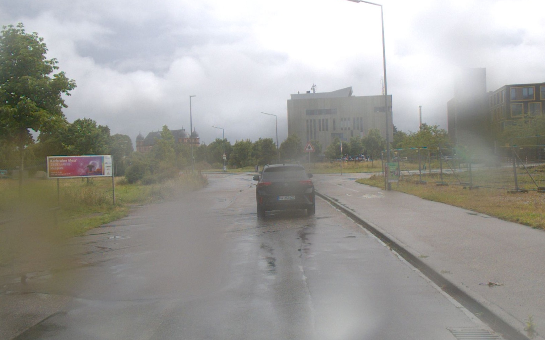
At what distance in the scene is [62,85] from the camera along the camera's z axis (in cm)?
2310

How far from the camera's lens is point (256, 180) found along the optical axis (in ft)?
53.7

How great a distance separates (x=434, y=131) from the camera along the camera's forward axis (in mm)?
78728

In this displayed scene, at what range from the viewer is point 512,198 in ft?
59.9

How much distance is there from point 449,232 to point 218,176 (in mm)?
7158

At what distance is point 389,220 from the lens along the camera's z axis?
548 inches

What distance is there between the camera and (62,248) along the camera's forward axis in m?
12.1

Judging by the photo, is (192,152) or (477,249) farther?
(192,152)

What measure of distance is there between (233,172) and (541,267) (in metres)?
10.1

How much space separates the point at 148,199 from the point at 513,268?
21.5 metres

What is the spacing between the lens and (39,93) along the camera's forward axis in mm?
22698

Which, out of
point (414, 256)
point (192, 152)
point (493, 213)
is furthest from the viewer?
point (192, 152)

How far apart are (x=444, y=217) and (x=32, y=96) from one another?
16282 mm

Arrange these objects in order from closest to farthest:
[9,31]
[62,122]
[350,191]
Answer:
[9,31]
[62,122]
[350,191]

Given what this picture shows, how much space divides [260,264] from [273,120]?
85.2 ft

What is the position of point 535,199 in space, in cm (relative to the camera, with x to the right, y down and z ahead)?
(820, 87, 1759)

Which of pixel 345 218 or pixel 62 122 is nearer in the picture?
pixel 345 218

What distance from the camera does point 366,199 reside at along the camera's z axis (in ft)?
70.0

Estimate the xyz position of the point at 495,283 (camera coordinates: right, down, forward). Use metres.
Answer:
(2.66, 1.29, 6.75)

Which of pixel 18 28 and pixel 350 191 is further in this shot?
pixel 350 191

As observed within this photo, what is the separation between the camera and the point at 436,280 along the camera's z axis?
7.42 m

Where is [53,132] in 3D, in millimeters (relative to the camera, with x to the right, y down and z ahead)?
(-9084, -1485, 24133)

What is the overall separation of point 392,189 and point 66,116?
14.7 metres
